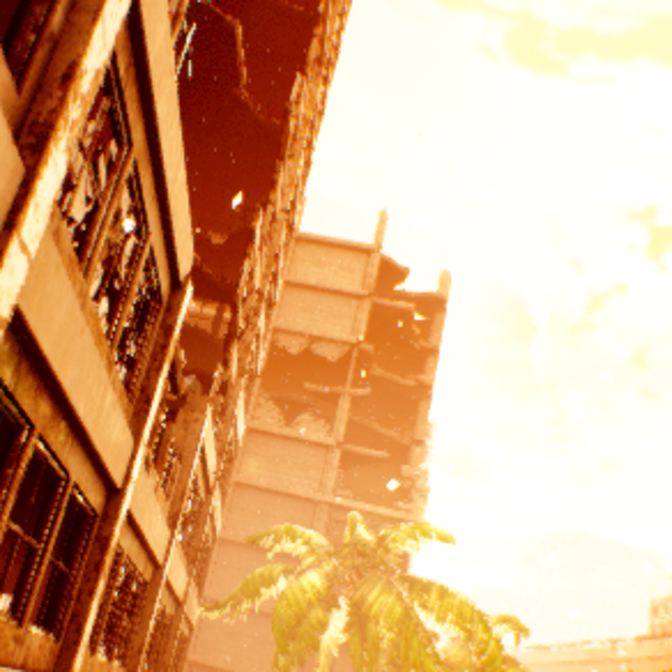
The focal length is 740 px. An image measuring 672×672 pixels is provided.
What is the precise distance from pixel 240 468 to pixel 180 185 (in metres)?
30.7

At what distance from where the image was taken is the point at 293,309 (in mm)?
43219

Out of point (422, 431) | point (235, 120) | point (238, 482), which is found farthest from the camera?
point (422, 431)

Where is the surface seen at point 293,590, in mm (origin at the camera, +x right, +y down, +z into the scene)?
(-1207, 7124, 19829)

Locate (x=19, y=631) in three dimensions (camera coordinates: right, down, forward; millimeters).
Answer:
(-2951, 2766, 6171)

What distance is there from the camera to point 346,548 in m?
21.7

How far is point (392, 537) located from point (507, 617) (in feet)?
29.6

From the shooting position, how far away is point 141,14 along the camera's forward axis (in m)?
6.49

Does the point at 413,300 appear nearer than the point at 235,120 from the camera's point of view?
No

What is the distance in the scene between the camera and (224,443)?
19542mm

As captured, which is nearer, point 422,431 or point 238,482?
point 238,482

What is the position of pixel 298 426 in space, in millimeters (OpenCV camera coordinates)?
(-2222, 5059, 39708)

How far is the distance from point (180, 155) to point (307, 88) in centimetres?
1618

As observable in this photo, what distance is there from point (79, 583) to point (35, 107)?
5.47 metres

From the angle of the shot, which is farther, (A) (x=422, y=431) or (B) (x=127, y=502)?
(A) (x=422, y=431)

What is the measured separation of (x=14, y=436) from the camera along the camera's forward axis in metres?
5.65

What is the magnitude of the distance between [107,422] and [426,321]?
1736 inches

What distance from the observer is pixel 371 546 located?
23.6 m

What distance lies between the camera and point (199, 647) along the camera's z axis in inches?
1320

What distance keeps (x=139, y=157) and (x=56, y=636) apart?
529 cm

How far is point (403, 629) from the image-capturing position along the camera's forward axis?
1869cm

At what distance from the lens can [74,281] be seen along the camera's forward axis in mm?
6209

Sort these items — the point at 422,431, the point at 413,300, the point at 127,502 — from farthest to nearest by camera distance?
the point at 413,300, the point at 422,431, the point at 127,502
